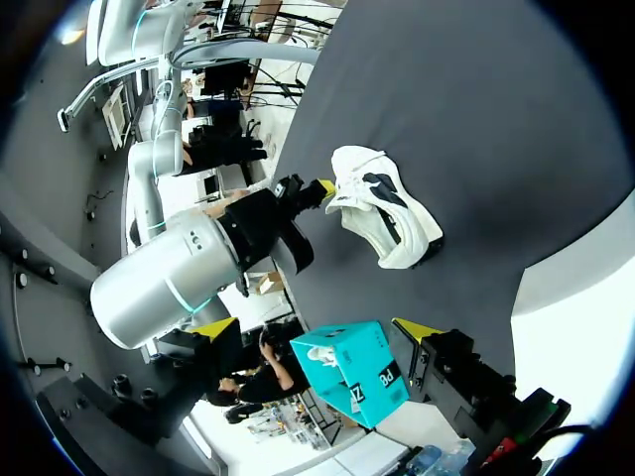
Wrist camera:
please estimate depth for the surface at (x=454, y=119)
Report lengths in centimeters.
22.7 cm

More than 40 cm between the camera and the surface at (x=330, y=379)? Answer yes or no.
yes

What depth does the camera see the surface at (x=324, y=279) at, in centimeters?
72.1 cm

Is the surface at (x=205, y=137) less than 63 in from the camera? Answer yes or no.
no

